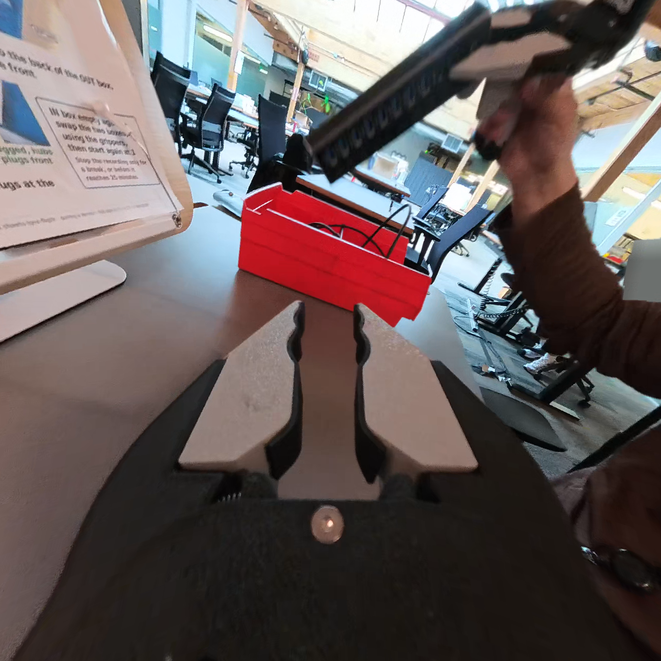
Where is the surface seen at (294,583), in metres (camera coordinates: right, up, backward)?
(-0.006, -0.039, -0.043)

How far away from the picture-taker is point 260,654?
3.7 centimetres

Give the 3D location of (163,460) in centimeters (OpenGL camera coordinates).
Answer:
(-3.8, -3.0, -6.4)

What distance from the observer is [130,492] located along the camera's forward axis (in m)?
0.058

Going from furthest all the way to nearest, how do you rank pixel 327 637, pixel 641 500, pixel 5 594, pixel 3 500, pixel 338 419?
pixel 641 500 → pixel 338 419 → pixel 3 500 → pixel 5 594 → pixel 327 637

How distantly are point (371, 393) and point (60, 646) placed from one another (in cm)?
7.1

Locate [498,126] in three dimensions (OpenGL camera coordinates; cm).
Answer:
(18.4, 22.4, -30.4)

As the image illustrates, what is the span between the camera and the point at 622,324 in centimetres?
37.1

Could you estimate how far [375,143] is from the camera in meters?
0.262

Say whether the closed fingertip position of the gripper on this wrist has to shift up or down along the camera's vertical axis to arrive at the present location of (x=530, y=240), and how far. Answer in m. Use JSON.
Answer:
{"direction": "up", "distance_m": 0.105}

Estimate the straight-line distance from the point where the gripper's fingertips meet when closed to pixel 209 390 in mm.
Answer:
85

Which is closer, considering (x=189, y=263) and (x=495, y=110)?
(x=495, y=110)

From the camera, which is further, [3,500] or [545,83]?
[545,83]

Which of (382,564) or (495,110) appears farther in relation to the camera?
(495,110)

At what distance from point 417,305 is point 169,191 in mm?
341

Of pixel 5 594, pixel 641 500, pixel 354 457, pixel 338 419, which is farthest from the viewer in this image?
pixel 641 500

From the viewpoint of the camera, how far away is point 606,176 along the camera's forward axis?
3.182m

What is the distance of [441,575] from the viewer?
0.044 m

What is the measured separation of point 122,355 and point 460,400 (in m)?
0.262

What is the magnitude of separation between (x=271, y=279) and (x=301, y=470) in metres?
0.290

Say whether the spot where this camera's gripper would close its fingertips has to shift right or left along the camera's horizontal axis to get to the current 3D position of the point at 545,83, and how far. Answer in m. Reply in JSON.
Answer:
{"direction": "right", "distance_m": 0.200}

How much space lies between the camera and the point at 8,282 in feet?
0.469

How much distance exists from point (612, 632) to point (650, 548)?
38.4 centimetres

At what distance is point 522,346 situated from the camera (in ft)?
9.666

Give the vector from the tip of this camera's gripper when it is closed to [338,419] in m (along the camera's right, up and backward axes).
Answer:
(0.008, -0.100, -0.112)

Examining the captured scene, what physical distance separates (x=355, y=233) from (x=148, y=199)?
38.8cm

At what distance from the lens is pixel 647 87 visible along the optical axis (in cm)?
360.6
